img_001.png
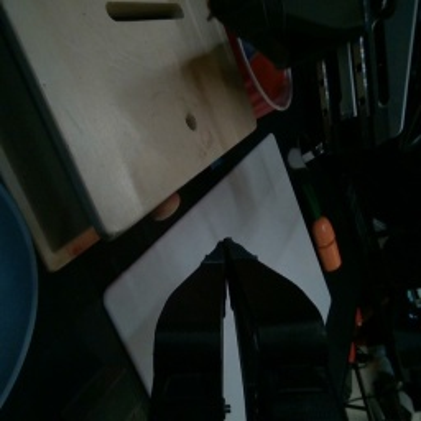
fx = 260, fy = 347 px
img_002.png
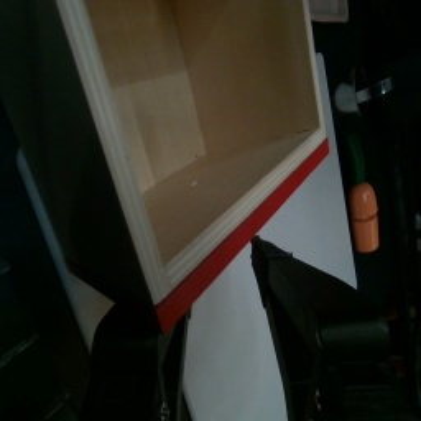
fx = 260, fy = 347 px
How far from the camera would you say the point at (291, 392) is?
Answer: approximately 9.9 cm
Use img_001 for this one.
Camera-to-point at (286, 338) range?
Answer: approximately 7.1 cm
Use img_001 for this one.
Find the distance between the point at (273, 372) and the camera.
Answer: approximately 7.0 cm
